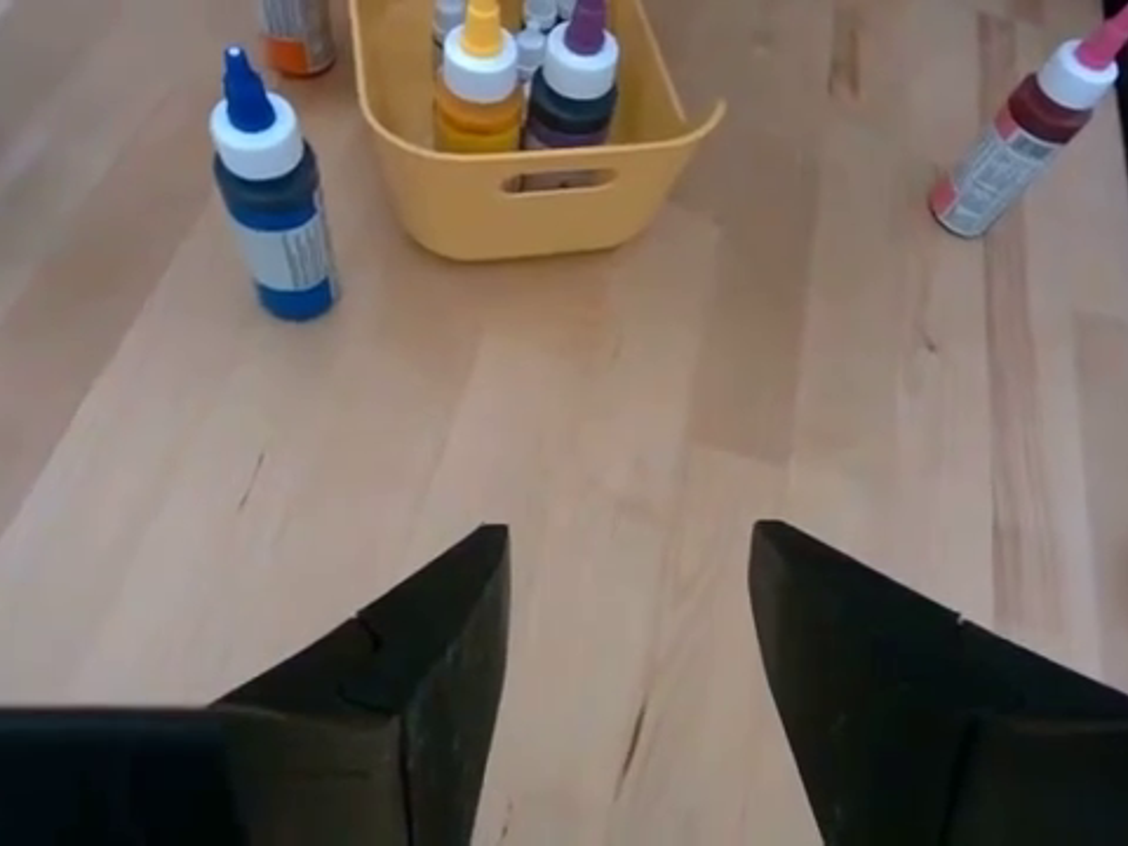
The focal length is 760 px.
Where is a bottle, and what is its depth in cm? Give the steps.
Pixel: (1058, 95)
Opposite edges: (1016, 91), (1070, 140)
Size in pixels = sqrt((1070 - 1016)^2 + (140 - 91)^2) = 73 px
Physical size: about 3.3 cm
Depth = focal length * physical size / size in pixels = 760 * 3.3 / 73 = 34.4 cm
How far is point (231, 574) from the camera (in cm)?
27.6
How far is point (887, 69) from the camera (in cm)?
45.6
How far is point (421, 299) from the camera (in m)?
0.339
